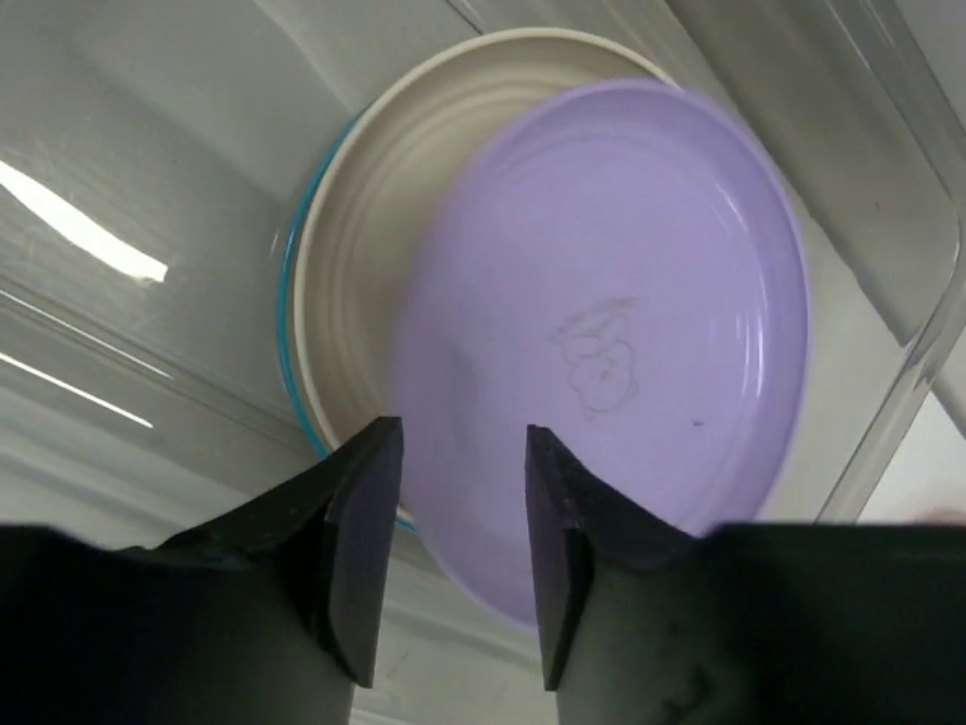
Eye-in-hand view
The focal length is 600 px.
Is the purple plate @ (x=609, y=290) leftward or rightward of the gripper?
right

How far forward along the approach axis does the purple plate sit relative to the gripper's fingertips? (Unit: m) Digits only.
0.065

